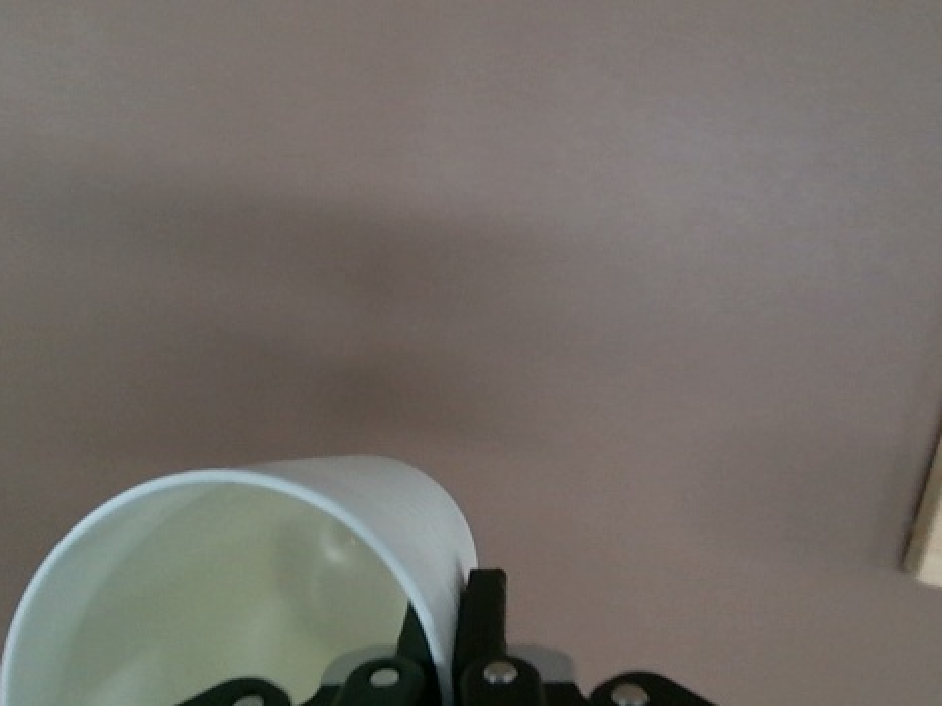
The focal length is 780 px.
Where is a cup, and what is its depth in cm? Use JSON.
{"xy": [204, 579], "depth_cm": 17.6}
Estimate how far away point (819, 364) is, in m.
0.383
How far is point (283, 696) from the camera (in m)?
0.112
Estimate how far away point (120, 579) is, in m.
0.151
